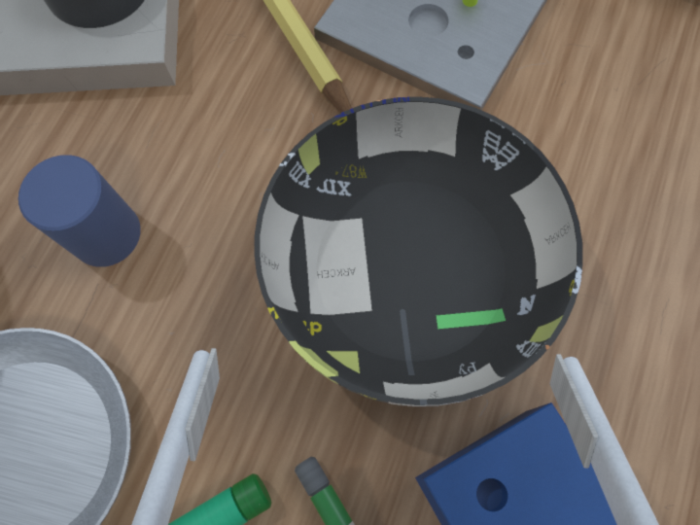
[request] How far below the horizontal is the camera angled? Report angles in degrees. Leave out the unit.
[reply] 72
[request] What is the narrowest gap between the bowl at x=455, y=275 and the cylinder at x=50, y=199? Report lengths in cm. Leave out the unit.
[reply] 6
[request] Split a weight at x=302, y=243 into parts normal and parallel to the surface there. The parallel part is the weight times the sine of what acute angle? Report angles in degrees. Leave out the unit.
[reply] 43
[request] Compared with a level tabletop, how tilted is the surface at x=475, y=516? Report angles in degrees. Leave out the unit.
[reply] 0
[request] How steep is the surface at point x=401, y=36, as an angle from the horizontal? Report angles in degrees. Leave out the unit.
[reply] 0
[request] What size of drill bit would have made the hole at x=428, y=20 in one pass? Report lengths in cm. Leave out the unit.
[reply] 2
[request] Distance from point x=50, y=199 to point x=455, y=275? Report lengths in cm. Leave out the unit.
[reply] 15
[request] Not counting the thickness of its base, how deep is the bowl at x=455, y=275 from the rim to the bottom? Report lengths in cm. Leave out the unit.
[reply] 3
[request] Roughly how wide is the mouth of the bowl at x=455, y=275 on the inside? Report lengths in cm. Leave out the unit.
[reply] 11
